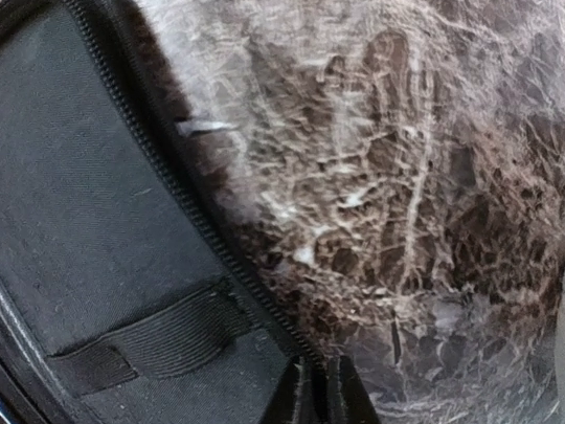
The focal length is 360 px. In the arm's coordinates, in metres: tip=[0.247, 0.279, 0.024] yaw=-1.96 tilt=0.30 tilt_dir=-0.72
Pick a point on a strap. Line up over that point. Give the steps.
Strap: at (172, 342)
Going straight down, the gripper lands at: (316, 347)
Offset right in the image ≈ -0.045 m
Offset up in the image ≈ 0.004 m
Image right, in the arm's axes = (cos(yaw), sin(yaw)) = (cos(-1.96), sin(-1.96)) = (-0.379, -0.925)
Image up, in the arm's axes = (-sin(yaw), cos(yaw)) = (0.925, -0.379)
Move = offset right × image right + offset up × image up = -0.045 × (-0.379, -0.925) + 0.004 × (0.925, -0.379) = (0.021, 0.040) m
New position = tip + move = (0.247, 0.279) + (0.021, 0.040) = (0.268, 0.319) m
Distance to move = √(0.021² + 0.040²) = 0.045 m
Lined up before moving (within 0.02 m)? 0.045 ≥ 0.02, so no
